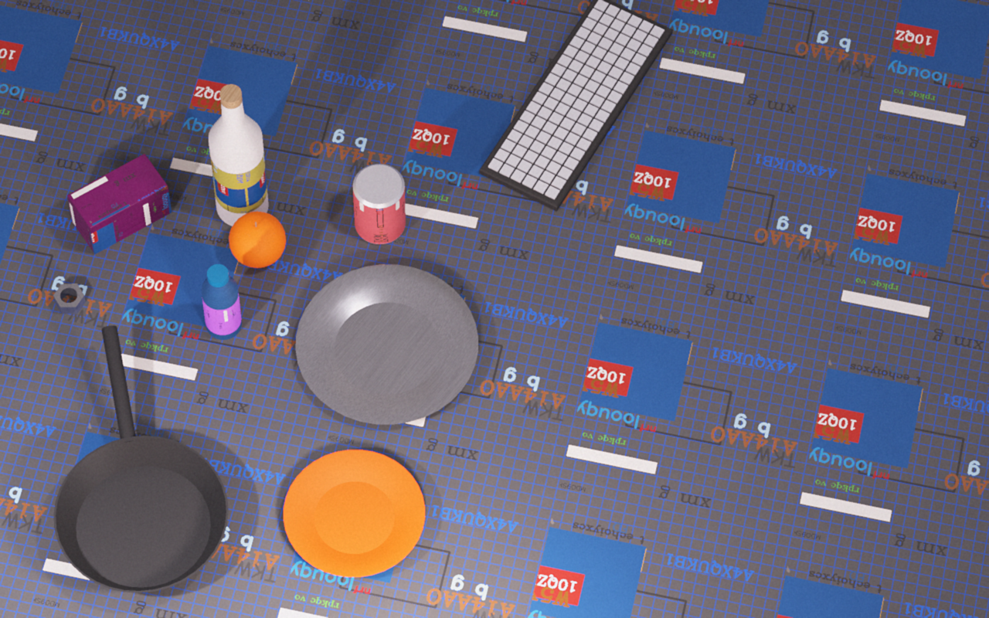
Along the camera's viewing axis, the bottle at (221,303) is 4.9 m out.
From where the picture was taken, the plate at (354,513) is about 4.9 m away.
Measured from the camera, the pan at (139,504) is 4.9 m away.
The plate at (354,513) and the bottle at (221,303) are 0.3 m apart.
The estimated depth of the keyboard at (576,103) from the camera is 5.2 m.
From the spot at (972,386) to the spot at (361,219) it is 0.9 m.
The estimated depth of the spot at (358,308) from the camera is 5.1 m.
